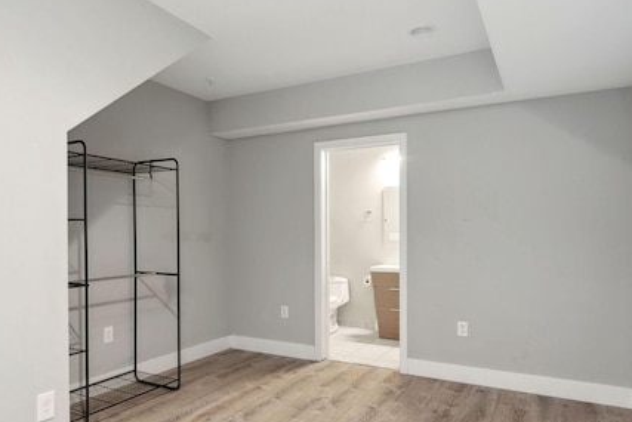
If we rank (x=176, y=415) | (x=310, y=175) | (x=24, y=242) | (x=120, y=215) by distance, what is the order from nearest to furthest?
(x=24, y=242) → (x=176, y=415) → (x=120, y=215) → (x=310, y=175)

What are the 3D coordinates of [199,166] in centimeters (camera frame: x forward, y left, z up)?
(441, 108, 40)

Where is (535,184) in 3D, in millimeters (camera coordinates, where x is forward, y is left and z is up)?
(3583, -1563, 187)

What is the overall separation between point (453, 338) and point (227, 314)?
2.16 m

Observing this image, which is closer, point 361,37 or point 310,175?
point 361,37

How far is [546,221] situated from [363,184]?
2641 mm

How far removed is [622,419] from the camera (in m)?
3.07

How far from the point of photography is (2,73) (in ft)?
6.22

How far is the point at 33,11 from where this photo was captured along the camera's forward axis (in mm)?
2013

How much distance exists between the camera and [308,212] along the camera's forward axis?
443 centimetres

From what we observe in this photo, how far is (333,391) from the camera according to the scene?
11.6ft

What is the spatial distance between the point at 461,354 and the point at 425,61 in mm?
2230

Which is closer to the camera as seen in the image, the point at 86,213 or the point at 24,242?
the point at 24,242

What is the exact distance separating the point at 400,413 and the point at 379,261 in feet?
9.25

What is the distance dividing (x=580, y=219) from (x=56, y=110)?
3294 millimetres

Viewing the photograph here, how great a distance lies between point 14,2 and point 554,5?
2241 mm

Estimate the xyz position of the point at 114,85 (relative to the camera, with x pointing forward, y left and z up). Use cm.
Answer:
(237, 100, 62)

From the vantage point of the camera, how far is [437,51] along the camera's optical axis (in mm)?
3447

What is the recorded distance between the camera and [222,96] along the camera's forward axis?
14.4 ft

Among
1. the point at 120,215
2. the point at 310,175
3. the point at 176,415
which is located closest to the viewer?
the point at 176,415

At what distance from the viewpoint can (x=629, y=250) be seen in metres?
3.32

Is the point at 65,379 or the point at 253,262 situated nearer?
the point at 65,379

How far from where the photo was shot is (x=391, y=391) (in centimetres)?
354
